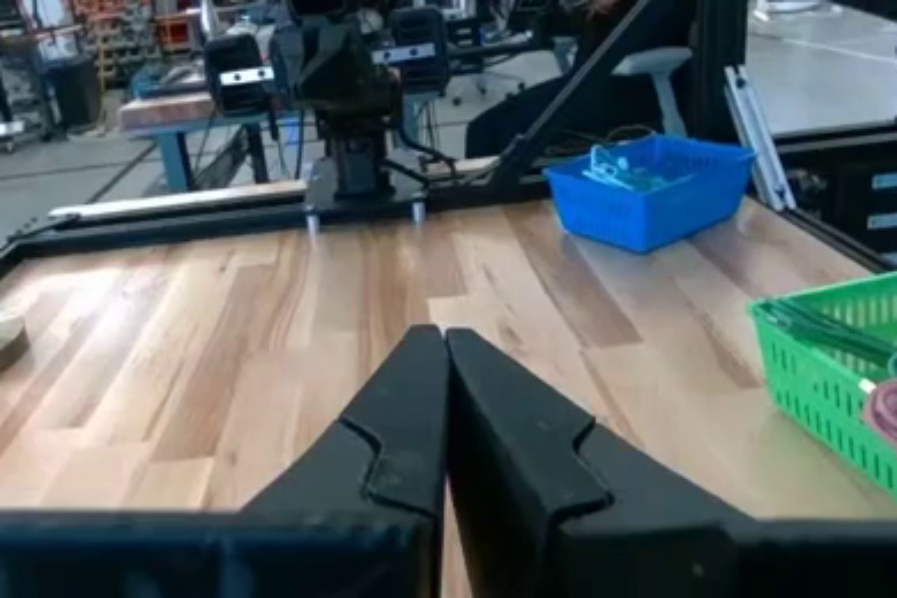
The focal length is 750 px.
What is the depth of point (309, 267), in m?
0.67
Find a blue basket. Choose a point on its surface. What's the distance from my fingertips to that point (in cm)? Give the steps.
Where the fingertips would meet: at (444, 376), depth ≈ 11.0 cm
Blue basket: at (633, 219), depth ≈ 58.3 cm
Forward = object depth − fingertip depth = 58.3 − 11.0 = 47.3 cm
Right of the fingertips ≈ 19.2 cm
Down from the fingertips ≈ -3.9 cm
Straight-line distance = √(forward² + right² + down²) = √(47.3² + 19.2² + (-3.9)²) = 51.2 cm
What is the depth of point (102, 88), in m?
4.67
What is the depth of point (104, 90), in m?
4.70
